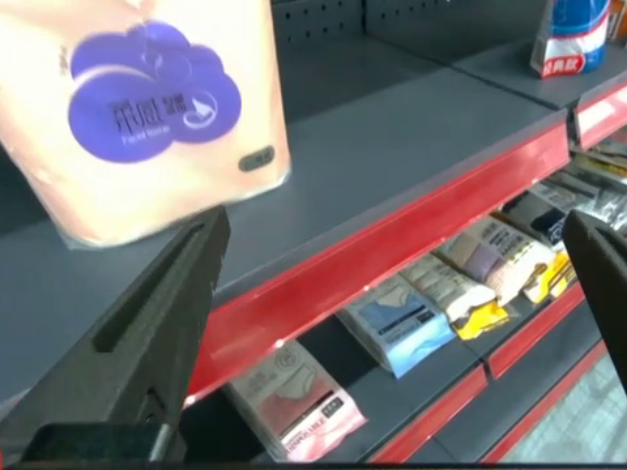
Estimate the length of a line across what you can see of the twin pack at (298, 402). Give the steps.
Actual span ≈ 12.6 cm
Edge pixels: (255, 434), (332, 378)
Span in the image = √((332 − 255)² + (434 − 378)²) = 95 px
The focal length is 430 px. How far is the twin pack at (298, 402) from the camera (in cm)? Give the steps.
Distance from the camera = focal length × actual span / span in the image = 430 × 12.6 / 95 = 57.0 cm
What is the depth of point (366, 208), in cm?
28.1
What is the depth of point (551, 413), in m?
1.099
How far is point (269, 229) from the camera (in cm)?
27.4
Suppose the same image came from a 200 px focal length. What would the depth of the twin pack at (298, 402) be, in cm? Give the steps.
Distance from the camera = focal length × actual span / span in the image = 200 × 12.6 / 95 = 26.5 cm
